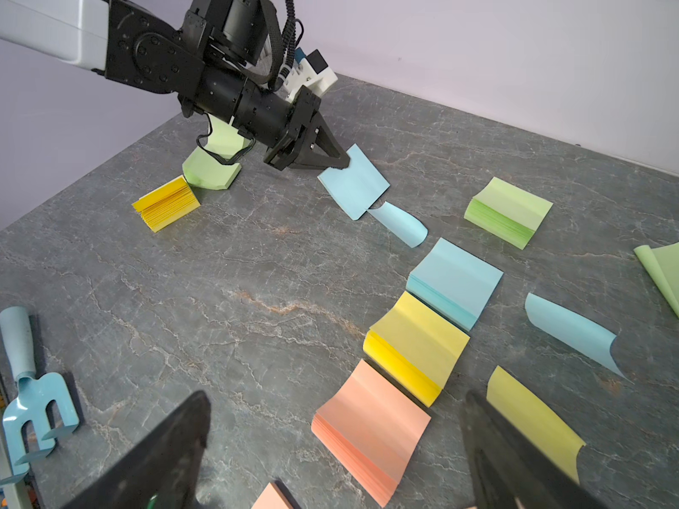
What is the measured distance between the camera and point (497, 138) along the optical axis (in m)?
0.46

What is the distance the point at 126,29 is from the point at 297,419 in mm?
337

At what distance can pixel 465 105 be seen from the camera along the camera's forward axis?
0.51 m

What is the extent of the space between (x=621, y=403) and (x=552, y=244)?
0.16m

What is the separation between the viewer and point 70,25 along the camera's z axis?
0.620ft

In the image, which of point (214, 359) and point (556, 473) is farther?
point (214, 359)

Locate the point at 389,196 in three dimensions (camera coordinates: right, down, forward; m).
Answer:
(0.072, -0.080, 0.415)

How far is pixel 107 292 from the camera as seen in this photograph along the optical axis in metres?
0.38

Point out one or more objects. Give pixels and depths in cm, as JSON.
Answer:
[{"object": "curled page", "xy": [400, 223], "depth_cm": 37.9}]

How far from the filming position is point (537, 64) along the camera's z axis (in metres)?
0.41

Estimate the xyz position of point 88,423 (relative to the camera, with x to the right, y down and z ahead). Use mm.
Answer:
(-261, 163, 292)

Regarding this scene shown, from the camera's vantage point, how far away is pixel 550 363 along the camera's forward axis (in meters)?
0.28

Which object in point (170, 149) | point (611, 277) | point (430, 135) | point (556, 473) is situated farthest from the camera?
point (170, 149)

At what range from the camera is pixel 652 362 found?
0.896 feet

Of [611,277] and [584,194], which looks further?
[584,194]

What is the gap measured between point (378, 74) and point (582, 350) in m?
0.55

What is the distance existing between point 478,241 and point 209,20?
360 mm

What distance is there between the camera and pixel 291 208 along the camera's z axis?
0.42 m
